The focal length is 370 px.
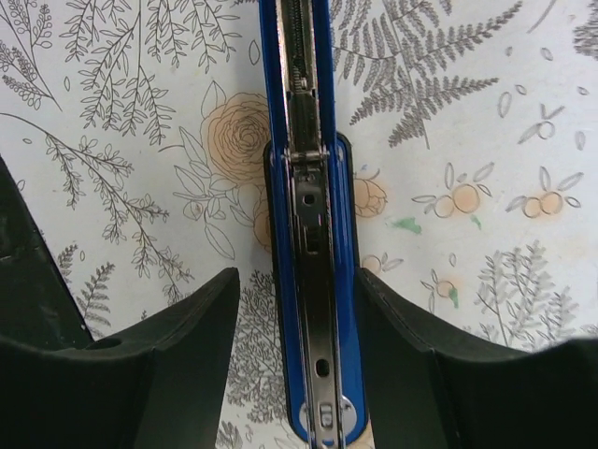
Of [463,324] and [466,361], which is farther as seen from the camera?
[463,324]

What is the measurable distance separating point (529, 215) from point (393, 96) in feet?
0.26

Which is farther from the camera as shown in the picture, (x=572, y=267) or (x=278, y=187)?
(x=572, y=267)

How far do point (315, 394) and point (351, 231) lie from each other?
71mm

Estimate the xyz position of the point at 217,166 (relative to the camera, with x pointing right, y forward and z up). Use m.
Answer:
(-0.037, 0.164, 0.028)

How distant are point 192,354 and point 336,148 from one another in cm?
8.7

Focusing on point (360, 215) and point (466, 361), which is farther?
point (360, 215)

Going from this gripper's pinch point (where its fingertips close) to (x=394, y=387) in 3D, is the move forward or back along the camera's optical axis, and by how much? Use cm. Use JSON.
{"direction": "back", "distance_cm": 6.2}

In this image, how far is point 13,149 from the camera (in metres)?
0.17

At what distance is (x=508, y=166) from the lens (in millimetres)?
156

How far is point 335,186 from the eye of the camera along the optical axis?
0.458ft

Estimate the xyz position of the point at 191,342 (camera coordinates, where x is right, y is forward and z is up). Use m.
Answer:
(-0.025, 0.085, -0.026)

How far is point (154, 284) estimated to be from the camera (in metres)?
0.18

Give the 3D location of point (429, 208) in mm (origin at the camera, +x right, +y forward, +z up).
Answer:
(58, 162, 9)

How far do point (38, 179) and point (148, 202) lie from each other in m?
0.05

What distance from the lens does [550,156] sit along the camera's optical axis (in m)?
0.15

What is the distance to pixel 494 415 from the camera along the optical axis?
4.9 centimetres

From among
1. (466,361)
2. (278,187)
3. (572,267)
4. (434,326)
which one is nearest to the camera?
(466,361)

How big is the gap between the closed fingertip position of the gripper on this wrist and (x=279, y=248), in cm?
1.3

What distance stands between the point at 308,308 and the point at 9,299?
16.2 centimetres

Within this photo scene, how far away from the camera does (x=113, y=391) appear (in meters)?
0.05

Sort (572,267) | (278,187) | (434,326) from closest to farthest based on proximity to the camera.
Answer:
(434,326) < (278,187) < (572,267)

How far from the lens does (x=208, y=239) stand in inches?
6.81

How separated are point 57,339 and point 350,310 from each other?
0.16 meters

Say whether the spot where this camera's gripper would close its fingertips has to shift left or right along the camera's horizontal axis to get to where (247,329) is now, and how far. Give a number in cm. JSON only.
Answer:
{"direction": "left", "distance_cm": 2.5}

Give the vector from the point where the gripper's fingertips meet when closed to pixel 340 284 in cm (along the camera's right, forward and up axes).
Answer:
(1.8, 0.1, -0.4)

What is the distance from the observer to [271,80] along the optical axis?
0.427 feet
